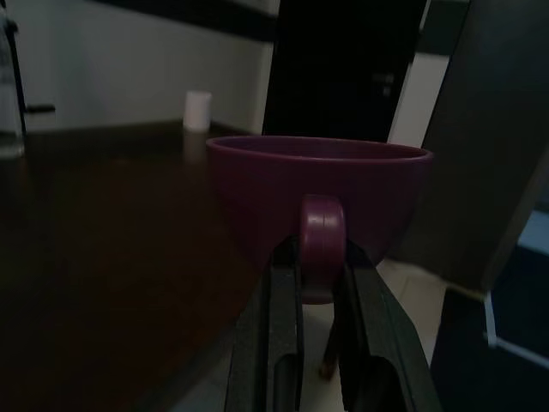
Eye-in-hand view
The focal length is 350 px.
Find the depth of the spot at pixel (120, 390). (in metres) 0.210 metres
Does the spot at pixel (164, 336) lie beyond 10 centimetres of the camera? Yes
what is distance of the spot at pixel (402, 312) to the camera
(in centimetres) 7.7 centimetres
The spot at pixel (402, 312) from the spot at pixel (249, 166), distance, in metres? 0.064 metres
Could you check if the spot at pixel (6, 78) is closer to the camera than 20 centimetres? No
